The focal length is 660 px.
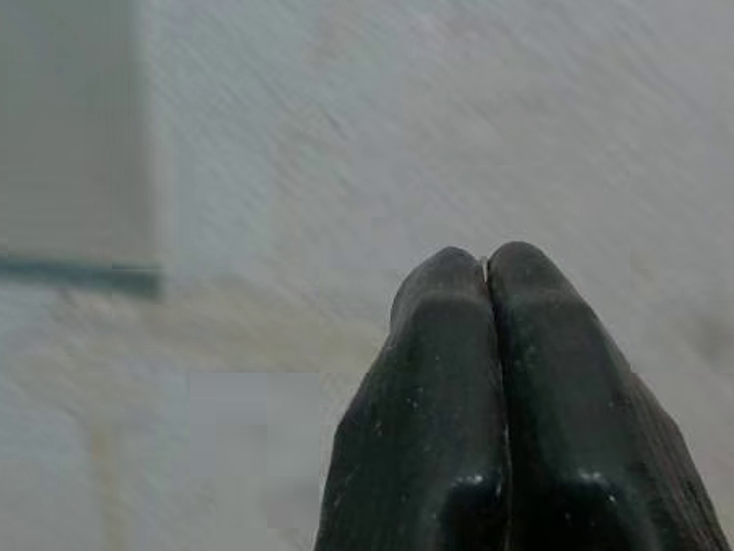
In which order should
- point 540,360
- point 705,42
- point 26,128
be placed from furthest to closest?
point 26,128, point 705,42, point 540,360

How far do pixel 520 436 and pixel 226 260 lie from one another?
6.52 inches

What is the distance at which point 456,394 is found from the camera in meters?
0.063

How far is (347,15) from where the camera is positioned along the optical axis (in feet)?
0.586

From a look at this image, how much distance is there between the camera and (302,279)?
214 mm

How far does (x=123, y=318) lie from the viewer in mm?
234

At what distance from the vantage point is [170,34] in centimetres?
18.8

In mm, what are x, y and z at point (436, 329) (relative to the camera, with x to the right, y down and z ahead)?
(8, 6, 70)

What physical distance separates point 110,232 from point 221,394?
0.067 m

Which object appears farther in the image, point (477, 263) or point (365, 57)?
point (365, 57)

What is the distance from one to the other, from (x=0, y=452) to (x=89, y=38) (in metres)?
0.169

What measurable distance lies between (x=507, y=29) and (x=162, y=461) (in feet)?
0.644

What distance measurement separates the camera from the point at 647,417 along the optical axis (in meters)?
0.063

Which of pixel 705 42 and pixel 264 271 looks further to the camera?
pixel 264 271

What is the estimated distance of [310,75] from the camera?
0.614 ft

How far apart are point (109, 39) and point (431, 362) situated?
168mm

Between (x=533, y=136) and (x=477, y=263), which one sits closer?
(x=477, y=263)

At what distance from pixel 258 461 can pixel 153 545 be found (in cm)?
6.6

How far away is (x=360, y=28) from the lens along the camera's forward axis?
0.589 ft

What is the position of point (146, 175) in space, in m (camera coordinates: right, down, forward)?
(-0.068, -0.031, 0.208)

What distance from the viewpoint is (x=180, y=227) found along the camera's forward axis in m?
0.213

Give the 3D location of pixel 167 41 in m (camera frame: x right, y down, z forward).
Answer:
(-0.057, -0.068, 0.189)

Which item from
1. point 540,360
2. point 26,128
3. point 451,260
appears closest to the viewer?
point 540,360
